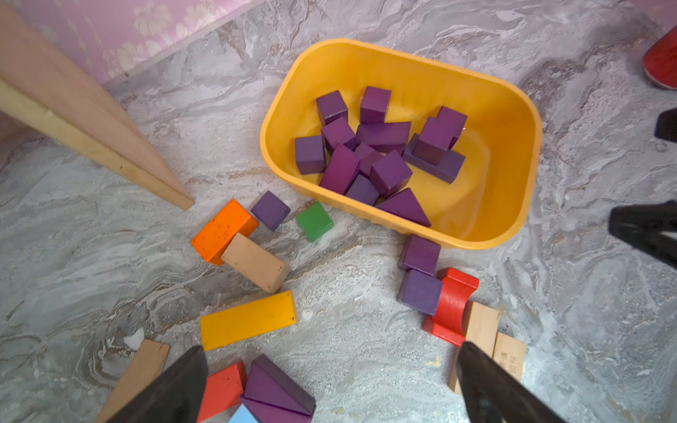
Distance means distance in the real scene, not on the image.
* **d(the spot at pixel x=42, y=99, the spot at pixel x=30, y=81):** 2.0 cm.
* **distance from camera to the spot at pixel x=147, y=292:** 26.9 cm.
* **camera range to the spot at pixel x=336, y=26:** 36.6 cm.
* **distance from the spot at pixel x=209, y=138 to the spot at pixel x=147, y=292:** 18.1 cm.
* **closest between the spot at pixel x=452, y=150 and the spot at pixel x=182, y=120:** The spot at pixel x=452, y=150.
